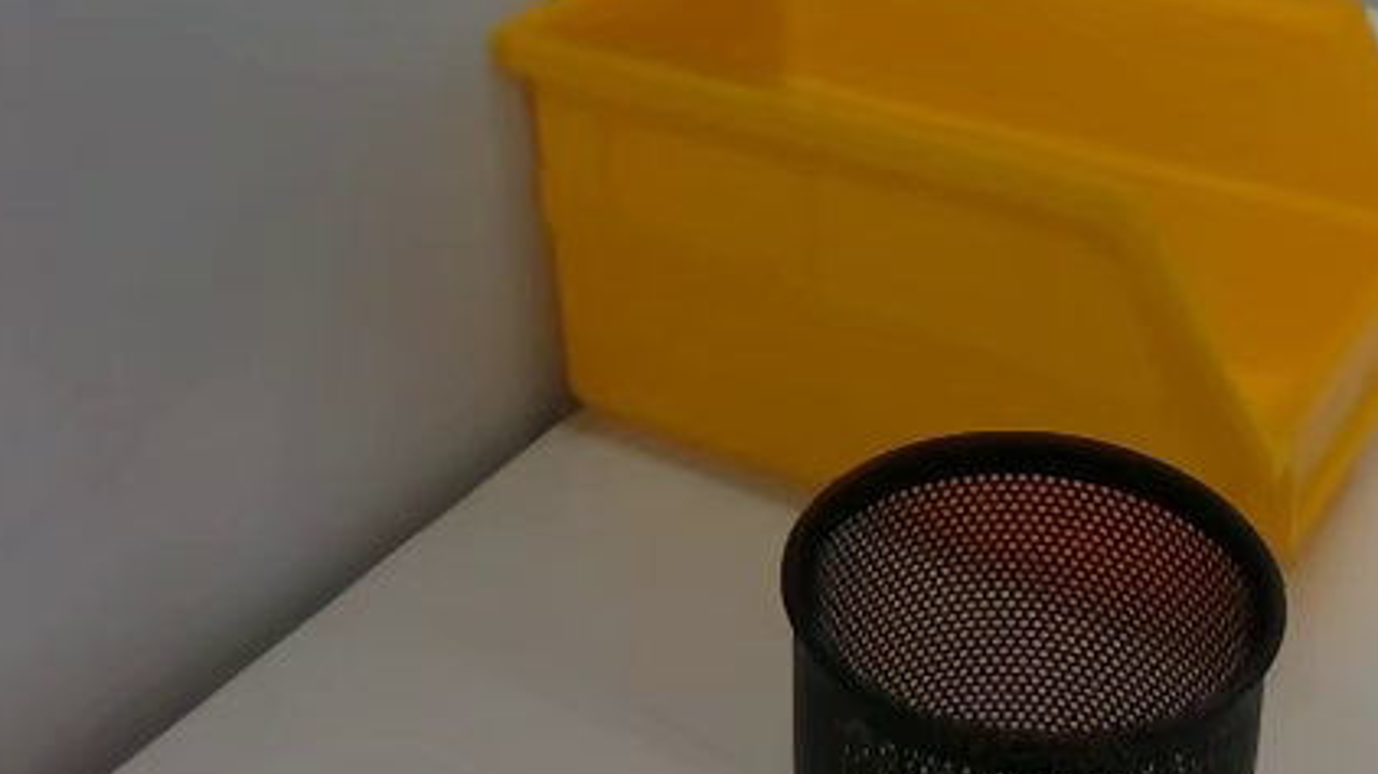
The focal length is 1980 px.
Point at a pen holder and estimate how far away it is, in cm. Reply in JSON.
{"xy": [1030, 641], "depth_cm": 37.9}
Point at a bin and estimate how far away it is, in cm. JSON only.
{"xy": [974, 213], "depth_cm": 45.5}
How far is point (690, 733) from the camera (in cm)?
44.9
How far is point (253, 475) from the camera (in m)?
0.469
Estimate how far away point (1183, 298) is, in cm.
43.6
